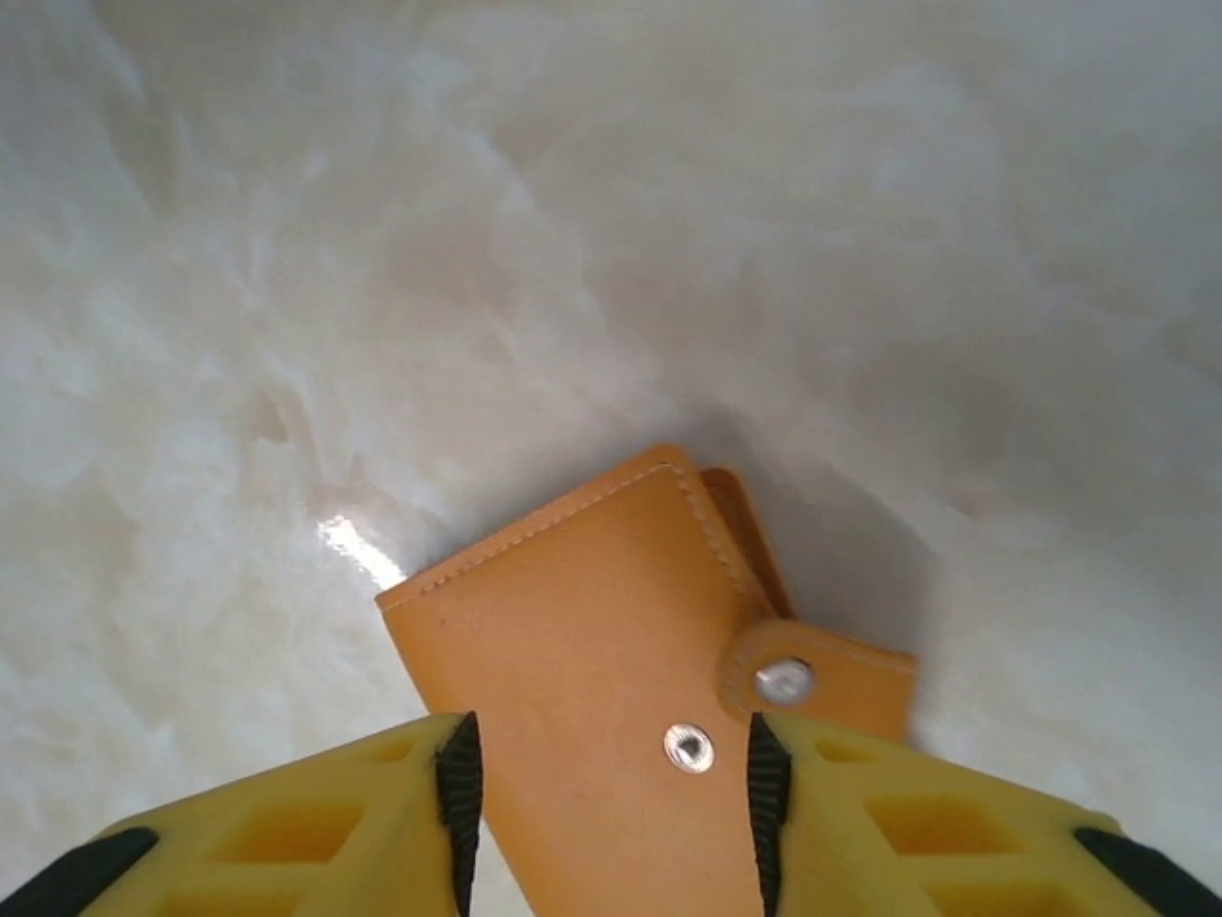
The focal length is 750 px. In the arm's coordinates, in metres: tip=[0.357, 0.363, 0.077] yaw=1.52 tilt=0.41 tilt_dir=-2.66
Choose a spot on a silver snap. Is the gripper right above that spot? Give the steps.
Silver snap: pixel (690, 746)
Where the gripper would land: (667, 637)
Gap right in the image ≈ 0.004 m
Gap up in the image ≈ -0.021 m
Image right, in the arm's axes = (cos(yaw), sin(yaw)) = (cos(1.52), sin(1.52)) = (0.051, 0.999)
Image up, in the arm's axes = (-sin(yaw), cos(yaw)) = (-0.999, 0.051)
Move = gap right × image right + gap up × image up = 0.004 × (0.051, 0.999) + (-0.021) × (-0.999, 0.051) = (0.021, 0.003) m
New position = tip + move = (0.357, 0.363) + (0.021, 0.003) = (0.378, 0.366) m
Distance to move = √(0.021² + 0.003²) = 0.021 m
Lined up (within 0.02 m)? 0.021 ≥ 0.02, so no
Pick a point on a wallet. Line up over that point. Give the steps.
Wallet: pixel (604, 631)
Where the gripper would land: (667, 637)
Gap right in the image ≈ -0.012 m
Gap up in the image ≈ -0.001 m
Image right, in the arm's axes = (cos(yaw), sin(yaw)) = (cos(1.52), sin(1.52)) = (0.051, 0.999)
Image up, in the arm's axes = (-sin(yaw), cos(yaw)) = (-0.999, 0.051)
Move = gap right × image right + gap up × image up = -0.012 × (0.051, 0.999) + (-0.001) × (-0.999, 0.051) = (0.000, -0.012) m
New position = tip + move = (0.357, 0.363) + (0.000, -0.012) = (0.357, 0.351) m
Distance to move = √(0.000² + (-0.012)²) = 0.012 m
Lined up already (within 0.02 m)? 0.012 < 0.02, so yes
